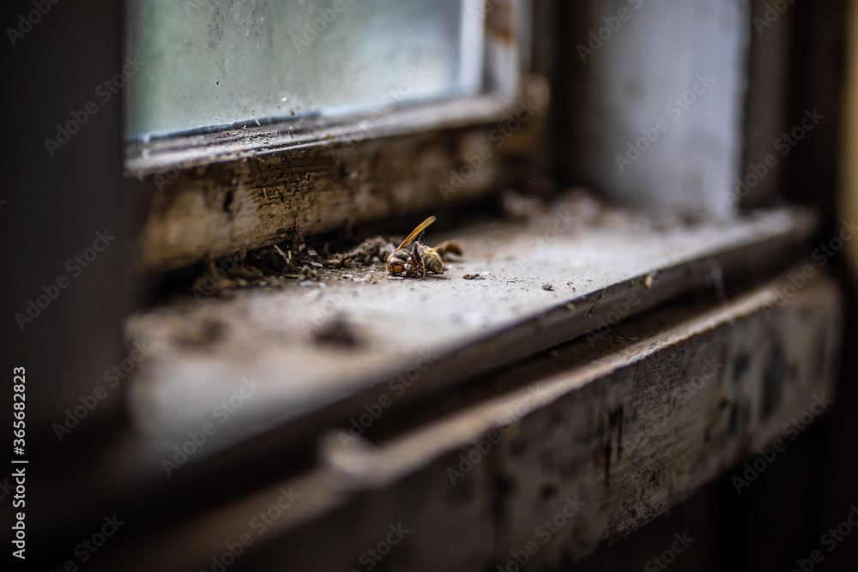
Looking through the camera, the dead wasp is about twelve inches away.
